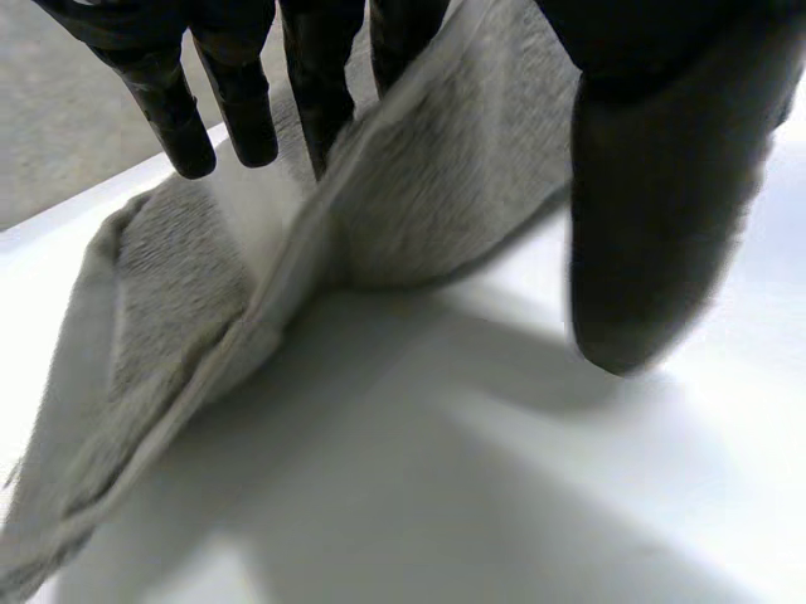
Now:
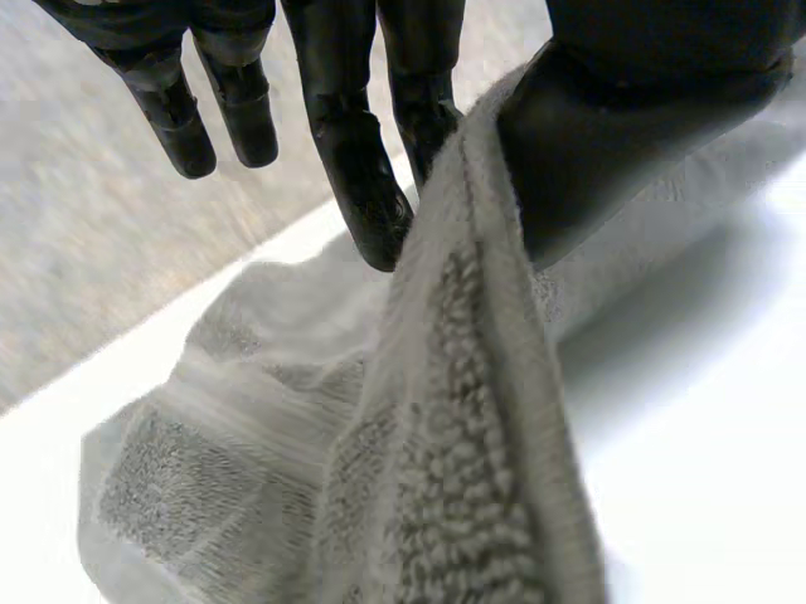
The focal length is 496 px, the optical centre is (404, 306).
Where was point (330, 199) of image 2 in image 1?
hidden
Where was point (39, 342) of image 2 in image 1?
out of view
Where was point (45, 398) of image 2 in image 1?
out of view
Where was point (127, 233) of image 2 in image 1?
[21, 109]
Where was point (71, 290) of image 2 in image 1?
out of view
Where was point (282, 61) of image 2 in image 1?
out of view
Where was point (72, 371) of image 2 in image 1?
out of view
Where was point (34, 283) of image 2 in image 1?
out of view
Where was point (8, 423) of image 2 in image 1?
out of view
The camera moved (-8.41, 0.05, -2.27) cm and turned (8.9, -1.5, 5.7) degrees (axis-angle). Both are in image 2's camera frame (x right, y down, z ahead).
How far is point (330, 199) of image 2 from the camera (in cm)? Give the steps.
Same point in image 1: hidden, so can't triangulate
Estimated depth ≈ 74.1 cm
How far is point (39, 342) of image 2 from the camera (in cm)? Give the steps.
Same point in image 1: out of view, so can't triangulate
Estimated depth ≈ 54.2 cm
